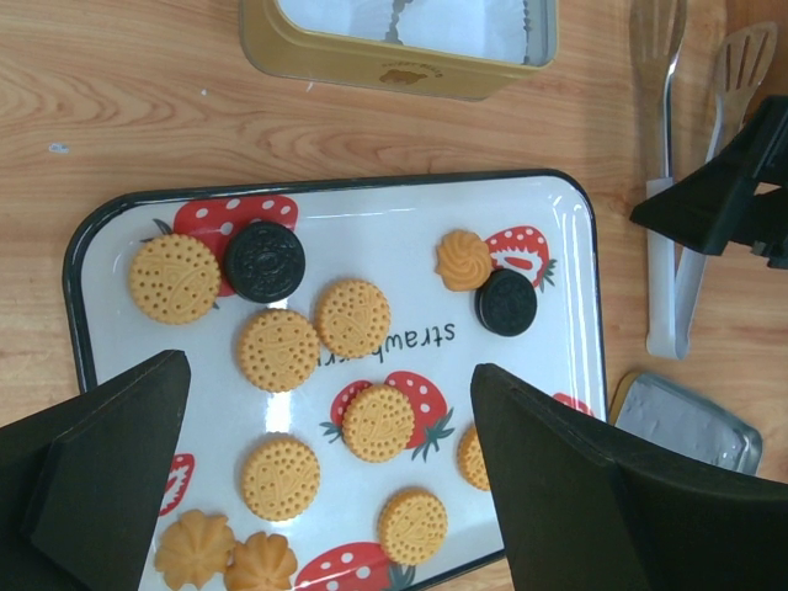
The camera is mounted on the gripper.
- Which way must the golden cookie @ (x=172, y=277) move to be centred horizontally in the photo, right or left?
- Right
- I need the golden cookie at the tray @ (x=372, y=224). Do I move it left or right in the picture?
- Right
- if the fingers only open to 100 mm, is the golden cookie too wide for them? Reply YES or NO.
- NO
